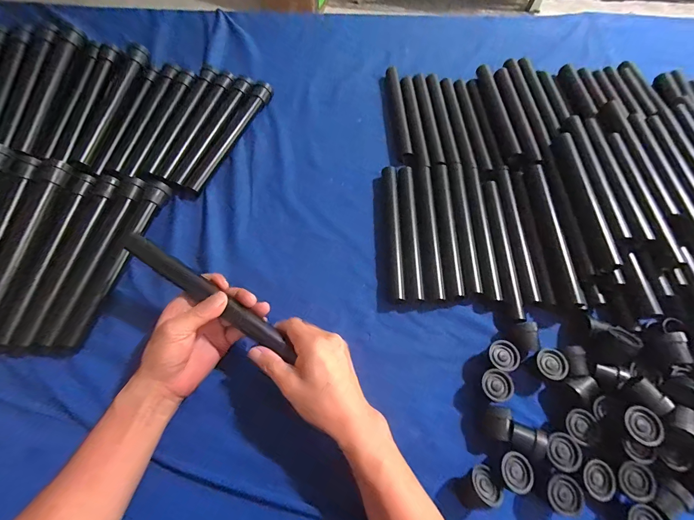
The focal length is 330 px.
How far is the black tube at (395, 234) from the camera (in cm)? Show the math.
Opposite edges: (387, 167), (397, 300)
Physical size: about 20.0 cm
Size in pixels = sqrt((397 - 387)^2 + (300 - 167)^2) = 133 px
Distance from the camera = focal length * physical size / size in pixels = 330 * 20.0 / 133 = 49.6 cm
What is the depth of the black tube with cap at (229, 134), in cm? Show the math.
Opposite edges: (268, 84), (191, 191)
Physical size: about 22.3 cm
Size in pixels = sqrt((268 - 191)^2 + (191 - 84)^2) = 132 px
Distance from the camera = focal length * physical size / size in pixels = 330 * 22.3 / 132 = 55.8 cm
